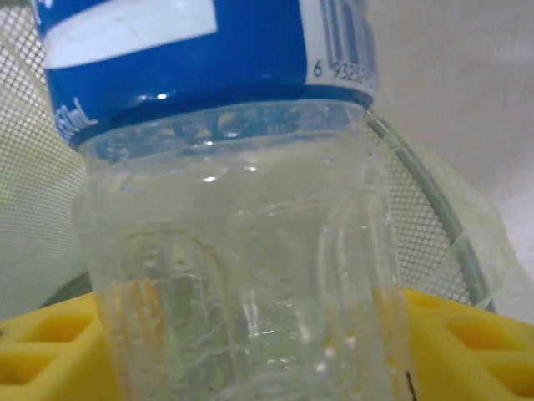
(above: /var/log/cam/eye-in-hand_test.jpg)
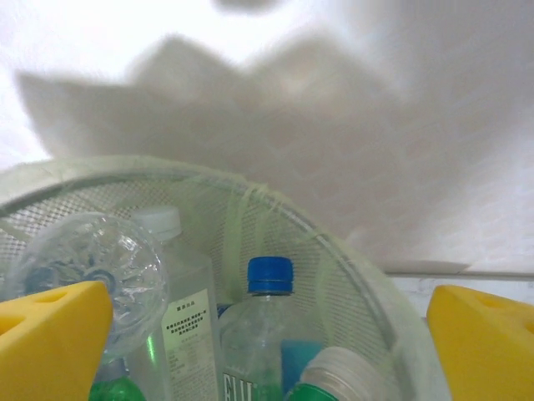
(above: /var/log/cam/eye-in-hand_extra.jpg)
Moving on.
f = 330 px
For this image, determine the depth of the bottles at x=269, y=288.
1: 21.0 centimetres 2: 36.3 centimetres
1: 21.0 centimetres
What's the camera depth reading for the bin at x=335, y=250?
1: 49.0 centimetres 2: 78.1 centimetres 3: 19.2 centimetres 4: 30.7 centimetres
3: 19.2 centimetres
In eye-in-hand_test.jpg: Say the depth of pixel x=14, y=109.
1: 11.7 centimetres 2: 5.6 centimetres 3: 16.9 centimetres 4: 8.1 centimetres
3: 16.9 centimetres
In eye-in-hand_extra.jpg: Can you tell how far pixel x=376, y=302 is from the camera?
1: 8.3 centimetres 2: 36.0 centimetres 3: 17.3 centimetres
3: 17.3 centimetres
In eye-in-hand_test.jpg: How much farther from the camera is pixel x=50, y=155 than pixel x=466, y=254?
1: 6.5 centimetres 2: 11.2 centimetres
1: 6.5 centimetres
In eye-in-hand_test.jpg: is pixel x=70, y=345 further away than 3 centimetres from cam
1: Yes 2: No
1: Yes
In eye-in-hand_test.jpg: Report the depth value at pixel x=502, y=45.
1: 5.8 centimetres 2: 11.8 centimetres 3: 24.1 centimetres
3: 24.1 centimetres
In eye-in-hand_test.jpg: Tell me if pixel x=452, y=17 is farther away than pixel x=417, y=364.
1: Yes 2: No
1: Yes
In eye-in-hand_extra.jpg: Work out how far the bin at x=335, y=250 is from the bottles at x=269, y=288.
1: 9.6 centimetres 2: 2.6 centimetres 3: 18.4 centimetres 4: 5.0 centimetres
4: 5.0 centimetres
